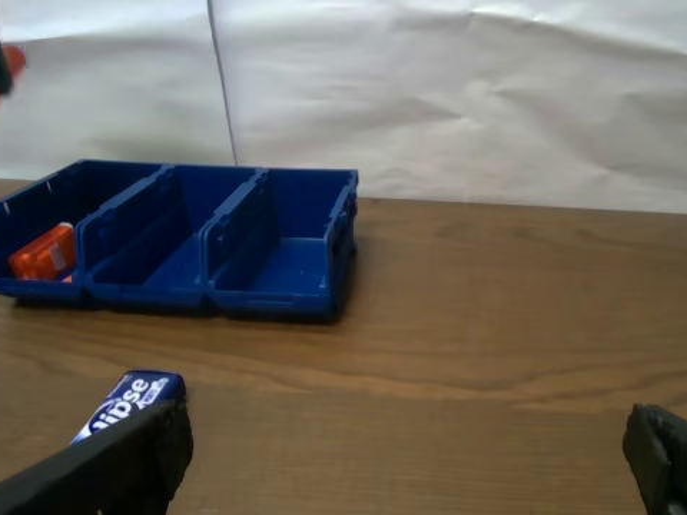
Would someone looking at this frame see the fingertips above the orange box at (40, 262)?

no

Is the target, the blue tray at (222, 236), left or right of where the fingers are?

left

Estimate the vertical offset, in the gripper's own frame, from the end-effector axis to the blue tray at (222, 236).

down: 8.6 centimeters

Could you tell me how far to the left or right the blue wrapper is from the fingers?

left: 17.0 centimeters

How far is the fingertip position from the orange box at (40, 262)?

44.0 centimeters

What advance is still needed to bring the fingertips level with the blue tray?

26.3 centimeters

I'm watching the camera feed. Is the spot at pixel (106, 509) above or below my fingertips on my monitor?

below

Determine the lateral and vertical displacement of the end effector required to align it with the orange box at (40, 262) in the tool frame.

left: 32.5 centimeters / down: 11.6 centimeters

